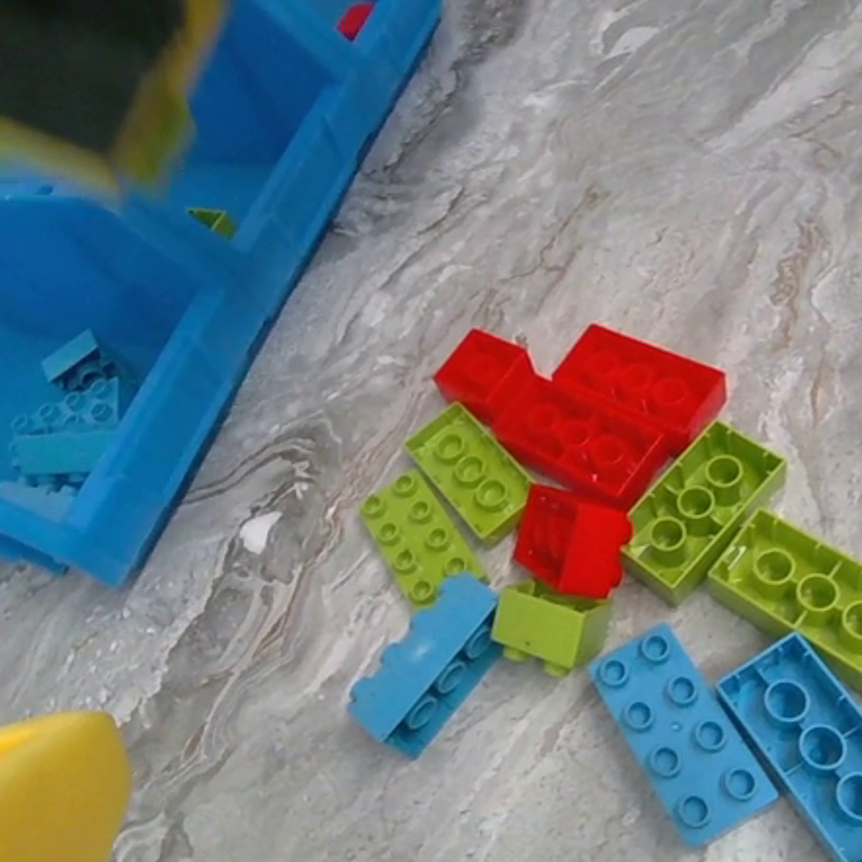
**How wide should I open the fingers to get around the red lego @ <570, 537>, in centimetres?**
Around 3.3 cm

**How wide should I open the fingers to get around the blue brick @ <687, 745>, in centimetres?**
Around 3.0 cm

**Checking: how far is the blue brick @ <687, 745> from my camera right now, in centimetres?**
Around 23.9 cm

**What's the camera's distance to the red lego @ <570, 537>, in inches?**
Around 10.3 in

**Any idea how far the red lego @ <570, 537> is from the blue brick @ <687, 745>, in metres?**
Around 0.076 m

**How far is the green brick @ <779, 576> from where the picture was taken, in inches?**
Around 10.4 in

